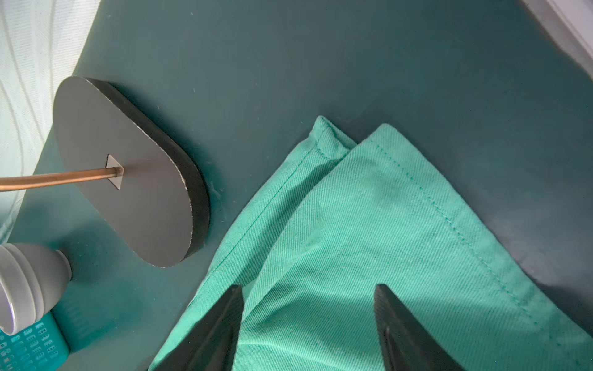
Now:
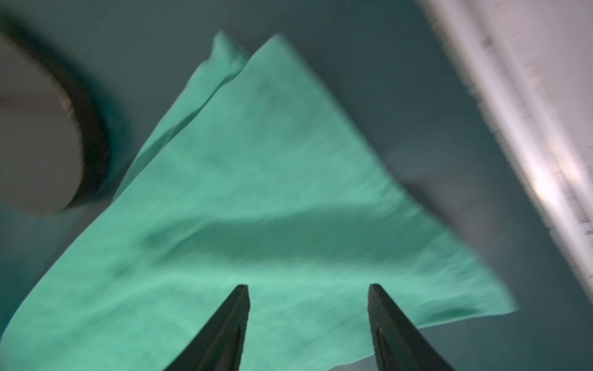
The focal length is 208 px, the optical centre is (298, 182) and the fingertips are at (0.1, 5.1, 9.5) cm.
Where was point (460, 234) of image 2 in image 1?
out of view
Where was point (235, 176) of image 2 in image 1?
[331, 254]
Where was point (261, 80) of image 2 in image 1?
[368, 169]
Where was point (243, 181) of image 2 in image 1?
[340, 260]
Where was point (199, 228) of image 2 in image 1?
[291, 299]
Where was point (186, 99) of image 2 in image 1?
[285, 179]
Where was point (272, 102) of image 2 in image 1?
[380, 191]
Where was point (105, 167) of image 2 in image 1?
[207, 227]
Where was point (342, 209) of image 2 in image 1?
[461, 307]
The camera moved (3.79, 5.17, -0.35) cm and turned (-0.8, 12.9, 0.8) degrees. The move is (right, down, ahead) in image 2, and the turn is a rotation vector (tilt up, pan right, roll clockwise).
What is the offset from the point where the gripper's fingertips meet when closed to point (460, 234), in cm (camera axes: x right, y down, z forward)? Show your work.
Same point in image 1: out of view, so can't triangulate
Estimated depth ≈ 14.6 cm
Right of the camera ≈ 11.4 cm
Down from the camera ≈ 3.4 cm
Offset = (right, down, depth) - fingertips = (11.4, 3.4, 14.6) - (0.1, 5.1, 9.5) = (11.3, -1.7, 5.1) cm
Would closing now pinch that exact spot? no
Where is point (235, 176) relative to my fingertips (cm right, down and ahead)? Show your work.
Same point in image 1: (331, 254)
Lens distortion: small
Without the rotation = (331, 254) rotated by (0.8, -12.9, -0.8) degrees = (285, 250)
Disparity in y = 250 - 176 = 74 px
Pixels from centre = 250 - 182 = 68 px
Depth = (focal length · move down - pixels from centre · move ahead) / disparity = (208 · 5.17 - 68 · (-0.35)) / 74 = (1075.36 - (-23.8)) / 74 = 1099.16 / 74 = 14.9 cm
Right of the camera = (x - centre x) · depth / focal length = (235 - 298) · 14.9 / 208 = -4.5 cm
Down from the camera = (y - centre y) · depth / focal length = (176 - 182) · 14.9 / 208 = -0.4 cm
Offset = (right, down, depth) - fingertips = (-4.5, -0.4, 14.9) - (0.1, 5.1, 9.5) = (-4.6, -5.5, 5.4) cm
Would closing now pinch that exact spot? no
